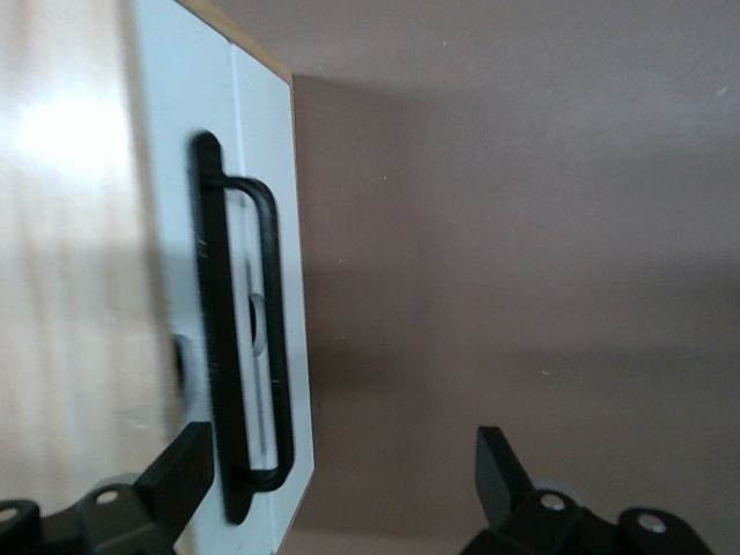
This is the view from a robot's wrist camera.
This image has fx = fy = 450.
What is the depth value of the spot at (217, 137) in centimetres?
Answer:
22.2 cm
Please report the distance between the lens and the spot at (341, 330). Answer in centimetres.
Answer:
38.4 cm
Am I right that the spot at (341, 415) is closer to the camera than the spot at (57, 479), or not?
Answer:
no
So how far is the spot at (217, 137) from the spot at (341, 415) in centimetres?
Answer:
26.5 cm
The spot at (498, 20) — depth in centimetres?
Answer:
32.5 cm
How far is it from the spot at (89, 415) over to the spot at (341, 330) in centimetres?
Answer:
22.0 cm
